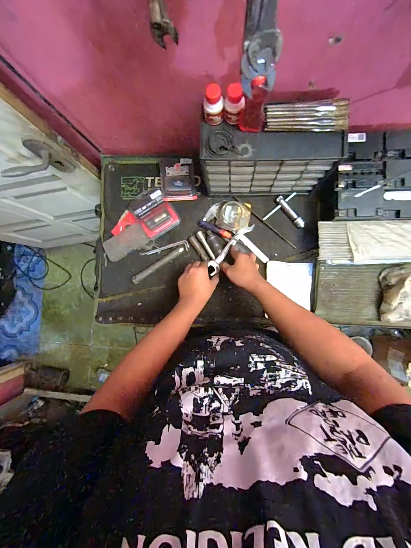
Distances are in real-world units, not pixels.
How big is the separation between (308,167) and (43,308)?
1.672 m

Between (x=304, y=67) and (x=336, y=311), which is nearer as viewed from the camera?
(x=304, y=67)

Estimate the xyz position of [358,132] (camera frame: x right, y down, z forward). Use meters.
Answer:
(0.372, -0.345, 0.560)

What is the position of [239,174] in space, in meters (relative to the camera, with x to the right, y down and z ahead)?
(0.082, -0.242, 0.560)

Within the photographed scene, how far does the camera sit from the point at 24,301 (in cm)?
148.6

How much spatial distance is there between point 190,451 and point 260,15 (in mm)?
439

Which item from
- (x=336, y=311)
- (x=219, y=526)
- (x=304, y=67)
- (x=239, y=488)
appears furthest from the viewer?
(x=336, y=311)

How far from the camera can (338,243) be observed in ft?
1.920

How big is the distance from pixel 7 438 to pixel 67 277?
869mm

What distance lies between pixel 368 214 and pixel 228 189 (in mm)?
354

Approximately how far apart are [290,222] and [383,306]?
1.098 ft

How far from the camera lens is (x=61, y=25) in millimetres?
404

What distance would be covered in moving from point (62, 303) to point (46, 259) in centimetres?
30.1

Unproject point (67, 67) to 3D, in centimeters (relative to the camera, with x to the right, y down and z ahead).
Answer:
(-28.5, -42.5, 47.5)

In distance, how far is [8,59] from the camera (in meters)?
0.414

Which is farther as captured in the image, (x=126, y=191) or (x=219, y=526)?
(x=126, y=191)

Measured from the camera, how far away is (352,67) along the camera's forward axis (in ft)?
1.440

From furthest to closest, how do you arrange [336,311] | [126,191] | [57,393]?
[57,393] → [126,191] → [336,311]

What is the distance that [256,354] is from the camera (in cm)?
33.7

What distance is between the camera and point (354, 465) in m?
0.191

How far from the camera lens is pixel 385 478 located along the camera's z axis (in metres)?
0.187

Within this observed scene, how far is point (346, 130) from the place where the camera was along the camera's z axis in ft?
1.490
